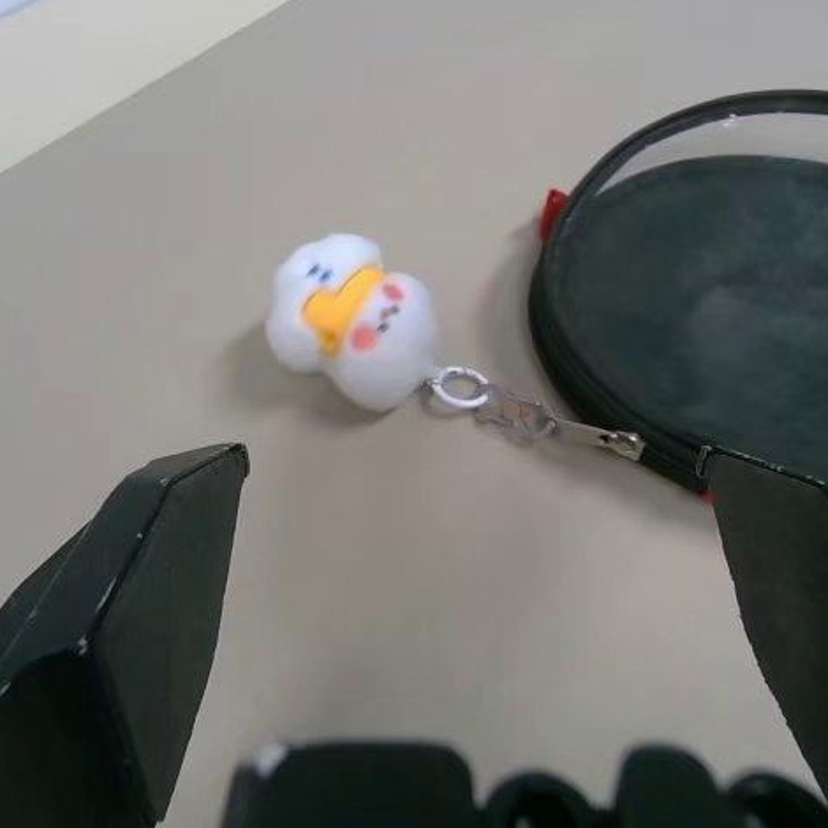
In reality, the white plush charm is 4.7 cm wide.
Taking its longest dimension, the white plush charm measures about 6.6 cm.
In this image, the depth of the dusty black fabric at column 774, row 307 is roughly 23.3 cm.
